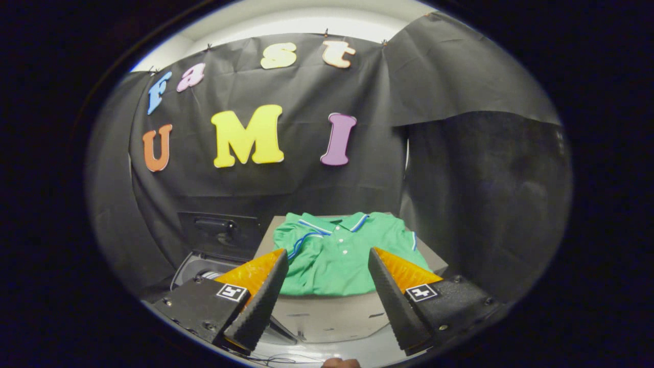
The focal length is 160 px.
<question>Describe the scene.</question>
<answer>A wide, circular fisheye view shows two dark gripper fingers with orange parts reaching toward a green collared shirt on a flat surface. Behind it hangs a dark backdrop decorated with colorful letters.</answer>
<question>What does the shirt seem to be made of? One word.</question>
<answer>Fabric</answer>
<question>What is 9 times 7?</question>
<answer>It's 63</answer>
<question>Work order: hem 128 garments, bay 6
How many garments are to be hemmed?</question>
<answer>128 garments</answer>
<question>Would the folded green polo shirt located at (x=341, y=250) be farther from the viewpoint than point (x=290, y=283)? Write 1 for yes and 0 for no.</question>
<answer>1</answer>
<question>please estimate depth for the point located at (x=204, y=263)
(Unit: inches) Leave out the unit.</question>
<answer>17.2</answer>
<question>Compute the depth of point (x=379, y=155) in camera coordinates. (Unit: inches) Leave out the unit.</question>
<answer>30.7</answer>
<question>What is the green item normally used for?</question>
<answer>It is normally worn as clothing on the upper body.</answer>
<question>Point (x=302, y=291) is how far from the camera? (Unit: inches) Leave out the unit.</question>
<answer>7.5</answer>
